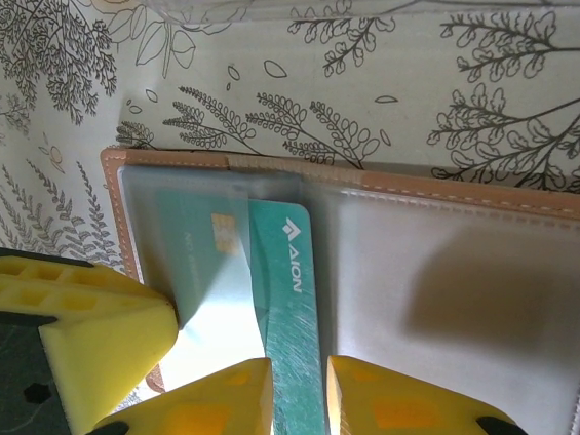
the teal card at pixel <291, 316> z-depth (centimetres) = 10.4
the spot at pixel <358, 71> camera range (centimetres) = 8.7
d(the teal card at pixel <291, 316>, the spot at pixel <415, 406>) (centimetres) = 4.2
camera-to-card holder at pixel <447, 275> distance (centimetres) = 8.6
